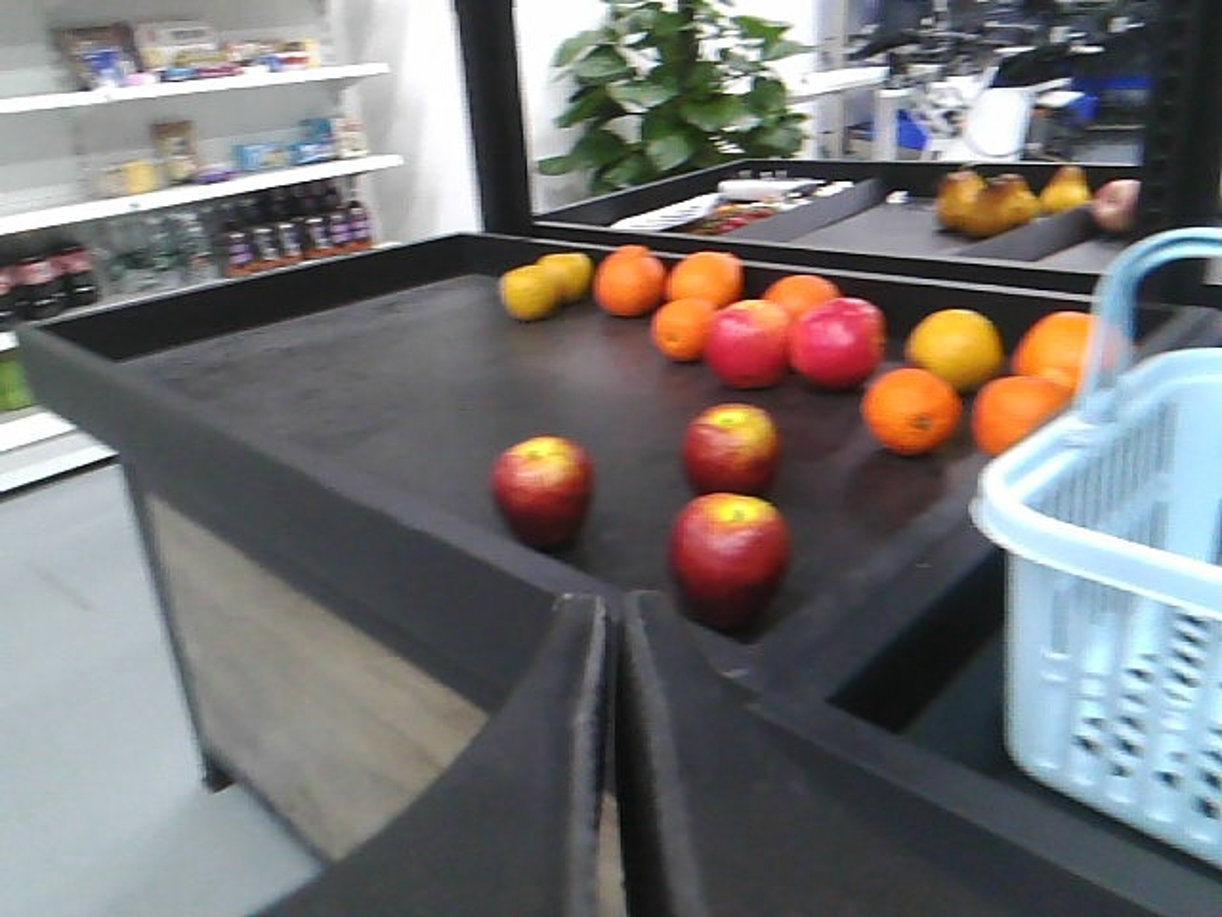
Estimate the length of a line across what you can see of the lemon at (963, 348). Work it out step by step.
Real size ≈ 8.6 cm
Edges: (920, 321), (998, 370)
Apparent size = √((998 − 920)² + (370 − 321)²) = 92 px
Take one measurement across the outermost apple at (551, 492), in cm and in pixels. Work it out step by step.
Real size ≈ 7.2 cm
Edges: (493, 492), (590, 492)
Apparent size = 590 − 493 = 97 px
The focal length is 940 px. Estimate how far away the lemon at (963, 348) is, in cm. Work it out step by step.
Depth = focal length × real size / apparent size = 940 × 8.6 / 92 = 87.9 cm
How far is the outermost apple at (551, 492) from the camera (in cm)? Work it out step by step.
Depth = focal length × real size / apparent size = 940 × 7.2 / 97 = 69.8 cm
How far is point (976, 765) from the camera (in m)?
0.466
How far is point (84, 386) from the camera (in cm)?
105.1
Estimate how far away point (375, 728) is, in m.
0.955
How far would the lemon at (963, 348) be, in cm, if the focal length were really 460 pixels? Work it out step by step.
Depth = focal length × real size / apparent size = 460 × 8.6 / 92 = 43.0 cm
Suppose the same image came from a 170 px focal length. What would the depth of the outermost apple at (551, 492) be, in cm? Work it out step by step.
Depth = focal length × real size / apparent size = 170 × 7.2 / 97 = 12.6 cm
